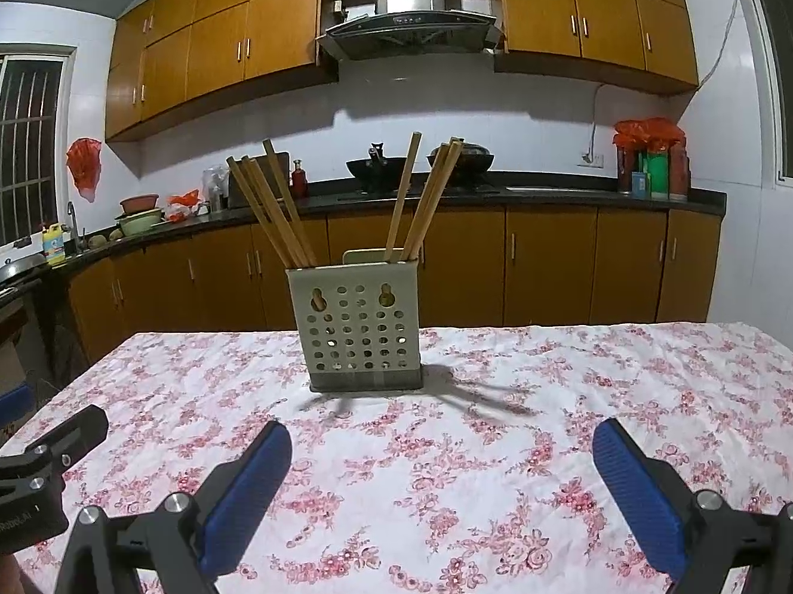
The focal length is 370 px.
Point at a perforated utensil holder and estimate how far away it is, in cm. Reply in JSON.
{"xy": [357, 309], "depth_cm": 36.5}
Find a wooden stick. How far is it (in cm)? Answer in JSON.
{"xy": [311, 253], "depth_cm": 34.2}
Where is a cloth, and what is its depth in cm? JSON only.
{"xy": [450, 522], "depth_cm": 23.6}
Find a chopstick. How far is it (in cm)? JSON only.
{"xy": [281, 250], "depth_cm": 33.5}
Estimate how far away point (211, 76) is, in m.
1.350
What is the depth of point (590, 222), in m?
1.494
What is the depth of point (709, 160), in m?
1.462
